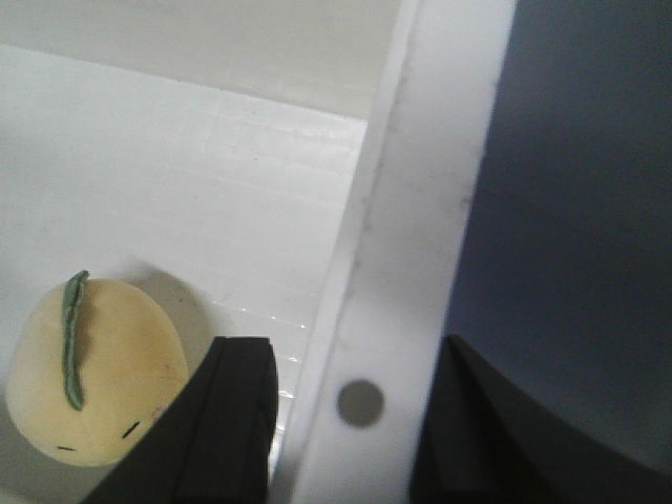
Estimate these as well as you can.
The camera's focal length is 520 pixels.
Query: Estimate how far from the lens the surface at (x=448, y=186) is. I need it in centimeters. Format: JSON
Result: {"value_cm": 8.1}
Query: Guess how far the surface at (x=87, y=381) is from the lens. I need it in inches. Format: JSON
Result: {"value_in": 9.9}
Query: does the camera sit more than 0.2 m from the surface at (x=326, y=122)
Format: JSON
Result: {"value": true}
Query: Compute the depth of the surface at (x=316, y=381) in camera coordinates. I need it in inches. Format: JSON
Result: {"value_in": 2.8}
